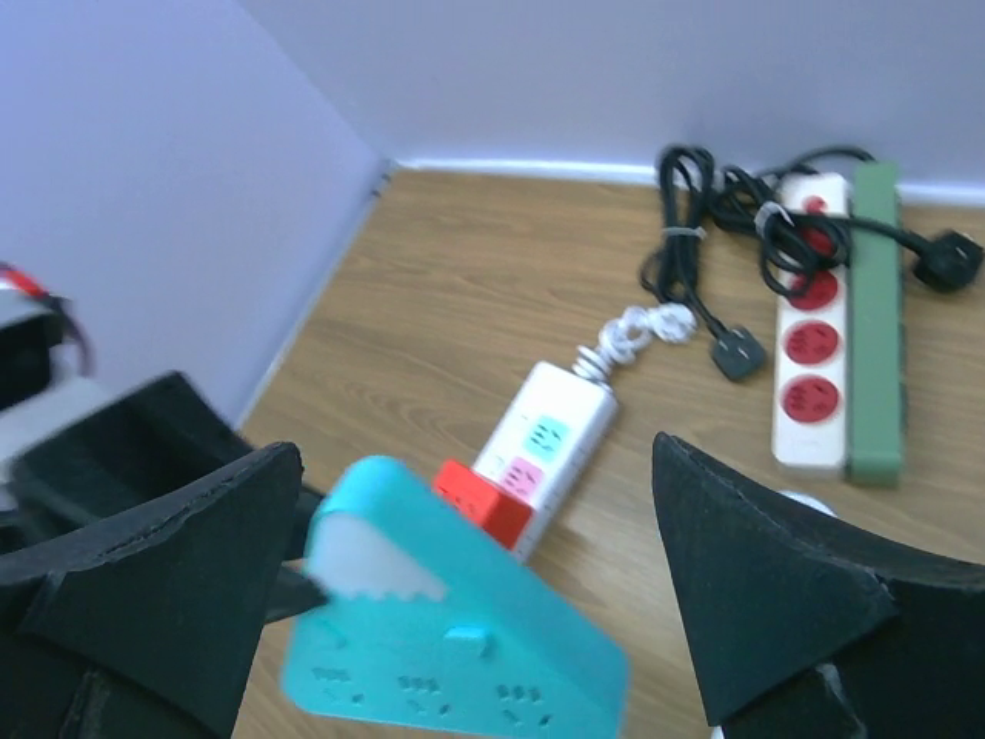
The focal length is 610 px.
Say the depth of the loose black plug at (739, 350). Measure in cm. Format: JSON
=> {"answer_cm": 47.3}
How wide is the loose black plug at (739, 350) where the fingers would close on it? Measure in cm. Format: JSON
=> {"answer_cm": 3.9}
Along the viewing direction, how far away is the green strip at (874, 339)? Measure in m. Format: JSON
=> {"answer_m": 0.404}
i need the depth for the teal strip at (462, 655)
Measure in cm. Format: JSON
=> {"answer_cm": 21.1}
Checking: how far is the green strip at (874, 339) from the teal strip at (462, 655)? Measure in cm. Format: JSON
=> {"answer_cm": 35.0}
